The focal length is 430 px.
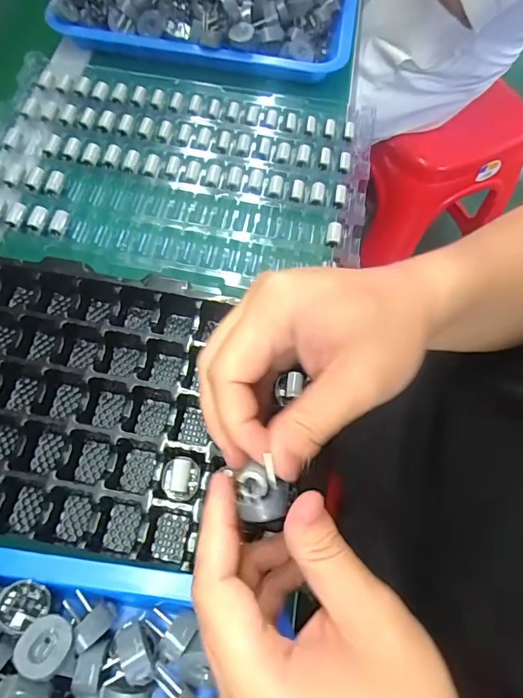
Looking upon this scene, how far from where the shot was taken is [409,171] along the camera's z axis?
811mm

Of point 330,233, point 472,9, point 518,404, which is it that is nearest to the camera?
point 518,404

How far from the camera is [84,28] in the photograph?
44.2 cm

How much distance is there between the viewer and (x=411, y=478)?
309 mm

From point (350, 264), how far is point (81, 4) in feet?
1.342

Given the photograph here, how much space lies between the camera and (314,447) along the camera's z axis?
0.642 ft

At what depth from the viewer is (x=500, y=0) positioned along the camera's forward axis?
1.721ft

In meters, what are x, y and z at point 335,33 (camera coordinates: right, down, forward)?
(0.085, -0.365, 0.496)

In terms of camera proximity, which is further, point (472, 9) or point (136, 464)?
point (472, 9)

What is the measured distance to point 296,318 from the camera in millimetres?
189

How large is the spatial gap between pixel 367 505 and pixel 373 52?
2.407 ft

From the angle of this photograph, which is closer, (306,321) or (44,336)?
(306,321)

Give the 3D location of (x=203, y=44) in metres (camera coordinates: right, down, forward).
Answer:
(-0.061, -0.318, 0.445)

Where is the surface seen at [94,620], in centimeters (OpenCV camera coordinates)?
(-9.7, 15.7, 24.3)

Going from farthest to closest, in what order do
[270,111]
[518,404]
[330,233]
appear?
1. [270,111]
2. [330,233]
3. [518,404]

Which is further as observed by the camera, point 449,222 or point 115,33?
point 449,222

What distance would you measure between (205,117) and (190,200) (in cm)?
10.3

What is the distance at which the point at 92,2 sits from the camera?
444 mm

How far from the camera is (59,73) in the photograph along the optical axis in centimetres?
44.5

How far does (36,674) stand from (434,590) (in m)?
0.232

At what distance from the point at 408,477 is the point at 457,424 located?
0.168 feet

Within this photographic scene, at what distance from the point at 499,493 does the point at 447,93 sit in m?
0.698

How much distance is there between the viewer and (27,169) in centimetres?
39.0
